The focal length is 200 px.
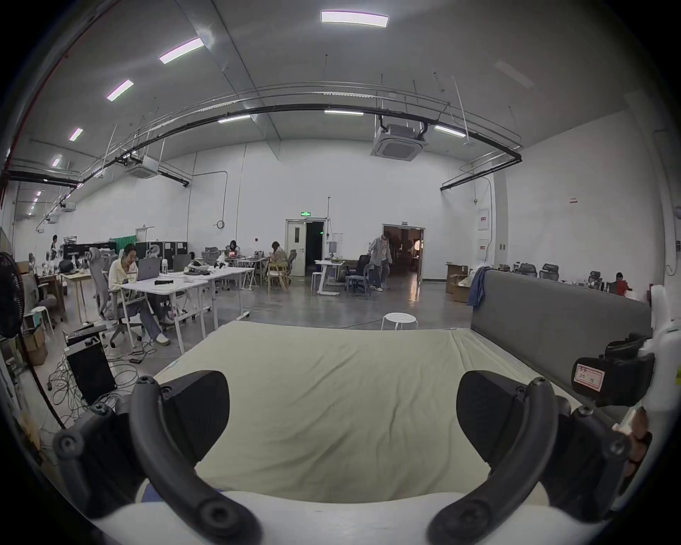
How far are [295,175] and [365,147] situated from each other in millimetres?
2873

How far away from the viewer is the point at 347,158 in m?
6.772

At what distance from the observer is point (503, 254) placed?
6.112 m

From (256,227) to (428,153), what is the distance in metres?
7.424

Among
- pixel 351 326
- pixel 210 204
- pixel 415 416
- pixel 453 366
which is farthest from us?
pixel 210 204

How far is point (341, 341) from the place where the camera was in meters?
1.262

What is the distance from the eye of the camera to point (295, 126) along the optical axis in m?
5.649

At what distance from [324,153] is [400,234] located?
4251 mm

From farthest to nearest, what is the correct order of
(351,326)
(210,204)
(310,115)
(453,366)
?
(210,204) > (310,115) > (351,326) > (453,366)

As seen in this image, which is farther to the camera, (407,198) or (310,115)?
(407,198)

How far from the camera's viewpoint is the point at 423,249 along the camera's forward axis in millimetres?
7315

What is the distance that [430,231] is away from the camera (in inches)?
284.98

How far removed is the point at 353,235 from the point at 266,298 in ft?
13.584

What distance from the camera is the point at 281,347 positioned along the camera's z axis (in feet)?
3.704

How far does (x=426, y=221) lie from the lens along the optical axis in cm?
718.2

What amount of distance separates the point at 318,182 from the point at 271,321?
18.668 ft

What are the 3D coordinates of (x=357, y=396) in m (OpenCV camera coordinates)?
(0.070, 0.508, 0.733)

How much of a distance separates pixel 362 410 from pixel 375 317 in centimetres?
272.6

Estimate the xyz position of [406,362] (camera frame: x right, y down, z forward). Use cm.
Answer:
(36.0, 48.7, 100.0)

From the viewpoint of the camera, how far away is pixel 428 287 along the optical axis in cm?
637.2

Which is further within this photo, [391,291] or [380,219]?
[380,219]

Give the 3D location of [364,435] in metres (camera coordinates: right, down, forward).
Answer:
(0.078, 0.534, 0.522)

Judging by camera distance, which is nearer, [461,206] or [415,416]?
[415,416]
